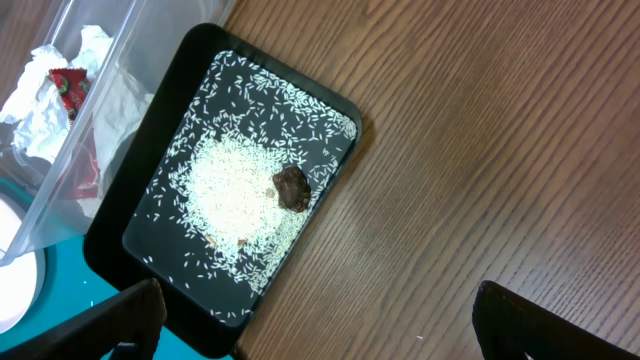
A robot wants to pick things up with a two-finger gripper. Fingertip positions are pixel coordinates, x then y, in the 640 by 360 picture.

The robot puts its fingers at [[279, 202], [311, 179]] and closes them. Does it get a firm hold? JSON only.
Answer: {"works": true}

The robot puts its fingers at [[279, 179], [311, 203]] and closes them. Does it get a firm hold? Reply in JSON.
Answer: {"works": false, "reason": "finger_hits_object"}

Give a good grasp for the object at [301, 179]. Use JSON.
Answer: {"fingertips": [[274, 202], [315, 175]]}

